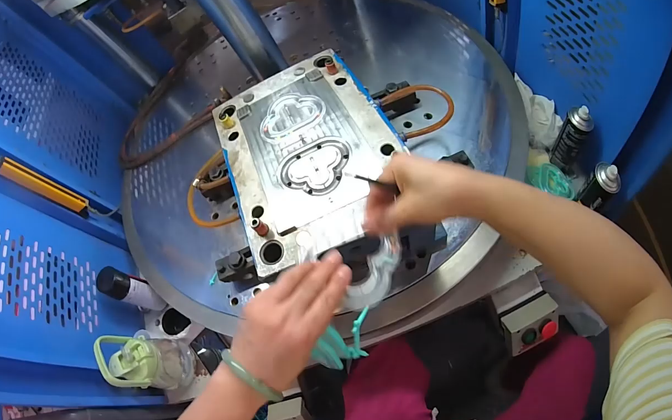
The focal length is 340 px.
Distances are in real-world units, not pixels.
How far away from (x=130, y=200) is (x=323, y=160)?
636 millimetres

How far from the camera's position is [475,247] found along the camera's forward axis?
0.552 m

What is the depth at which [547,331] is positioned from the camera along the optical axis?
0.572 m

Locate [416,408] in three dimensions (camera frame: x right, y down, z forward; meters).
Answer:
(0.168, 0.353, 0.538)

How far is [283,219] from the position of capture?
45.0cm

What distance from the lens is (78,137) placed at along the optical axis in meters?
0.807

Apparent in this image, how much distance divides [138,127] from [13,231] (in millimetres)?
566

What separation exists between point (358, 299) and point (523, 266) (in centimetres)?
46.5

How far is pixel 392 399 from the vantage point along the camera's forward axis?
567mm

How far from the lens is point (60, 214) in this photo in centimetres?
62.0

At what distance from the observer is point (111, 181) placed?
0.870 metres

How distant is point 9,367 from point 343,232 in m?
0.650

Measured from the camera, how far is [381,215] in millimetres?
337

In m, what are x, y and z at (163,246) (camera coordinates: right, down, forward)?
(-0.394, 0.077, 0.704)

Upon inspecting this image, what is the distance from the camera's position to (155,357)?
1.823ft

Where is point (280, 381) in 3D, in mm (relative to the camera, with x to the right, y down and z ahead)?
(-45, 152, 271)
